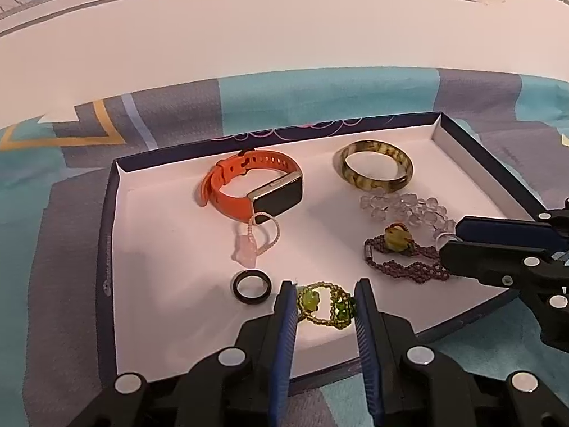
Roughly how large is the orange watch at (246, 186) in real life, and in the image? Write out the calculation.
Actual size ≈ 7.3 cm
Edge pixels: (199, 186), (302, 186)
Apparent size = 302 - 199 = 103 px
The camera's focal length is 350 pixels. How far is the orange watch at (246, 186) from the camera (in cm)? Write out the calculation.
Distance = focal length * actual size / apparent size = 350 * 7.3 / 103 = 24.8 cm
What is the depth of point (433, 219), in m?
0.23
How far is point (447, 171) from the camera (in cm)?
29.8
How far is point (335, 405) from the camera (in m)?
0.15
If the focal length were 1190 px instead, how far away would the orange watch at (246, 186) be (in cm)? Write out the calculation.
Distance = focal length * actual size / apparent size = 1190 * 7.3 / 103 = 84.3 cm
